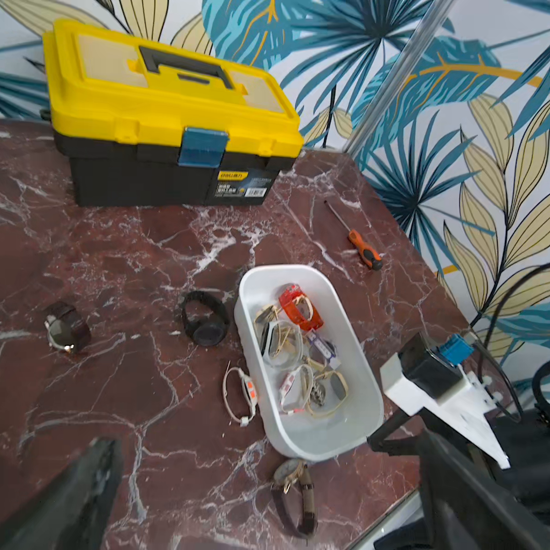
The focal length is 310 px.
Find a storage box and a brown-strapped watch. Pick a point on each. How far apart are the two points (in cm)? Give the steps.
Storage box: at (175, 124), depth ~ 40.4 cm
Brown-strapped watch: at (291, 472), depth ~ 37.0 cm
Difference across the image ~ 43.4 cm
Depth difference = 40.4 - 37.0 = 3.4 cm
Straight-line distance = sqrt(difference across the image**2 + depth difference**2) = sqrt(43.4**2 + 3.4**2) = 43.5 cm
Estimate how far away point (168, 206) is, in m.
0.534
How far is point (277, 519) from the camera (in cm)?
34.8
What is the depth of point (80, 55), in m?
0.366
